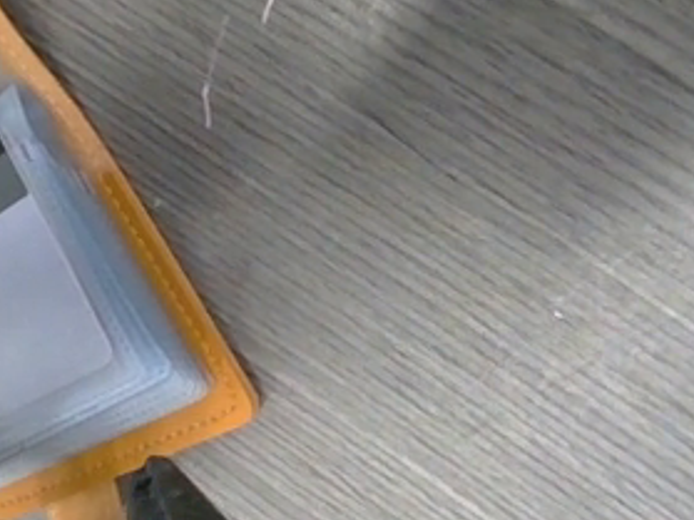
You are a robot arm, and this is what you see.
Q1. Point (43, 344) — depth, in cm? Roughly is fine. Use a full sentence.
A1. The depth of point (43, 344) is 20 cm.

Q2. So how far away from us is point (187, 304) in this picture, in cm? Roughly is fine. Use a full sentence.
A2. The estimated depth of point (187, 304) from the camera is 21 cm.

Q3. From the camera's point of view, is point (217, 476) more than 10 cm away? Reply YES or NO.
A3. YES.

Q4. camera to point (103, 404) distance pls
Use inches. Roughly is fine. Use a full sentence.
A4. Measured from the camera, point (103, 404) is 8 in away.

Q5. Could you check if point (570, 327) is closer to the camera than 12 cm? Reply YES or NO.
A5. NO.

